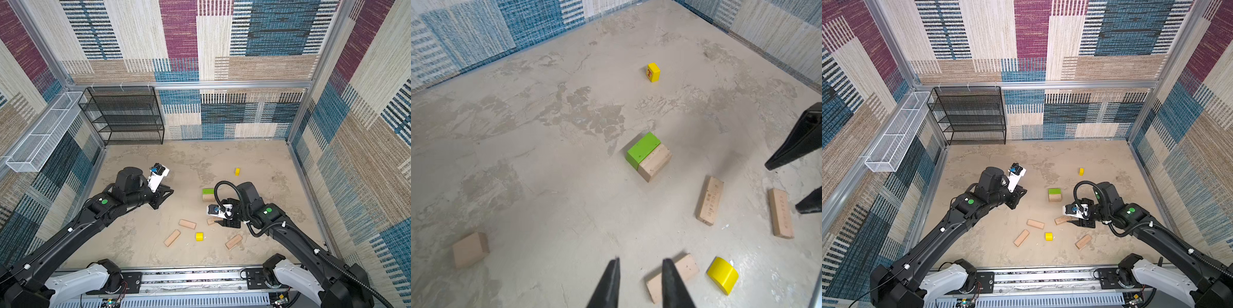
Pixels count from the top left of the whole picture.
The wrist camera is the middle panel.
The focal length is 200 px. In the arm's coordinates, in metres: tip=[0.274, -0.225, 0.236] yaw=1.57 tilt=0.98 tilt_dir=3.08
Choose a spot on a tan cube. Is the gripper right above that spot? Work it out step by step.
Tan cube: pixel (469, 249)
Spot straight below the gripper: (625, 255)
Gap right in the image ≈ -0.202 m
Gap up in the image ≈ 0.007 m
Image right, in the arm's axes = (cos(yaw), sin(yaw)) = (cos(1.57), sin(1.57)) = (0.001, 1.000)
Image up, in the arm's axes = (-sin(yaw), cos(yaw)) = (-1.000, 0.001)
Move = gap right * image right + gap up * image up = -0.202 * (0.001, 1.000) + 0.007 * (-1.000, 0.001) = (-0.007, -0.202) m
Target = tip + move = (0.274, -0.225) + (-0.007, -0.202) = (0.267, -0.427) m
Length of the move = sqrt((-0.007)^2 + (-0.202)^2) = 0.202 m
Lined up (within 0.02 m)? 0.202 >= 0.02, so no
